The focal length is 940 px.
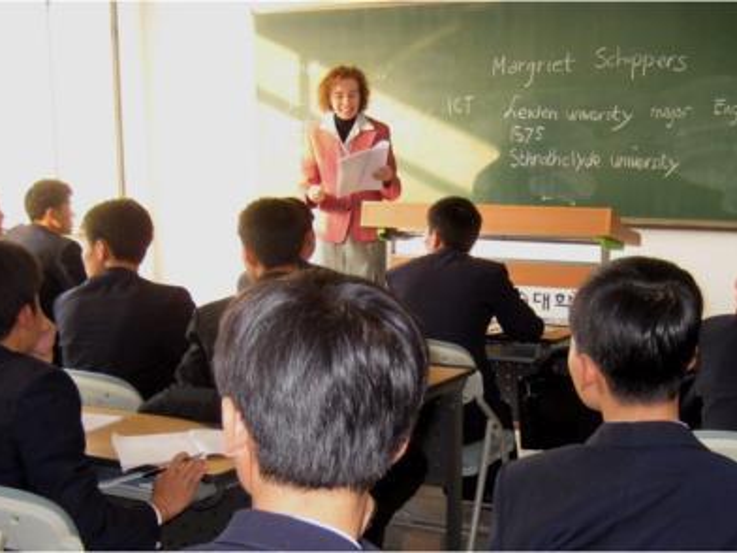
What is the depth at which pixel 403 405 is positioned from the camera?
0.98m

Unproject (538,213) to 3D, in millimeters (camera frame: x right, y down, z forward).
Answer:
(695, -258, 3805)

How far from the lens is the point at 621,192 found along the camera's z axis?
4.99 meters

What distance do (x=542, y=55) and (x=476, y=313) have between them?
2346mm

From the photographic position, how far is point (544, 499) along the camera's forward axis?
1319mm

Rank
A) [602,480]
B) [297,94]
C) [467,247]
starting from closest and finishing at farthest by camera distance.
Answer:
[602,480] → [467,247] → [297,94]

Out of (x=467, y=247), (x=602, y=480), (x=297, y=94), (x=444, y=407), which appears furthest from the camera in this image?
(x=297, y=94)

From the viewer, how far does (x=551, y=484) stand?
52.0 inches

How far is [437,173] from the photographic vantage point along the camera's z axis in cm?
542

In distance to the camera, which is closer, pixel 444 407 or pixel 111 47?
pixel 444 407

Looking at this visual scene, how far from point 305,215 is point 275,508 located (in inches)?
85.8

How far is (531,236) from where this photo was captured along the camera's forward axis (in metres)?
4.04

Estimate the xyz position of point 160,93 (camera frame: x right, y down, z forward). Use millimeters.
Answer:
(-1392, -1232, 6426)

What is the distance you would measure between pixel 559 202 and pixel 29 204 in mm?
2715

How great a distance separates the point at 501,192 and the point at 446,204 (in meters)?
1.92

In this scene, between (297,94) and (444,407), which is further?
(297,94)

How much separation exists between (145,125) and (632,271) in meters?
5.34

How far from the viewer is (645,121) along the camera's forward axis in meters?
4.85

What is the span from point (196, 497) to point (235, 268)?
447 centimetres

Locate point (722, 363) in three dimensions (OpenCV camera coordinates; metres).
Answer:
(0.87, 0.21, 2.26)

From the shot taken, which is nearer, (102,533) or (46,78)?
(102,533)

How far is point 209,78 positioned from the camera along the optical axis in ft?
20.5

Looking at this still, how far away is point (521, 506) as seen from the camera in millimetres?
1346
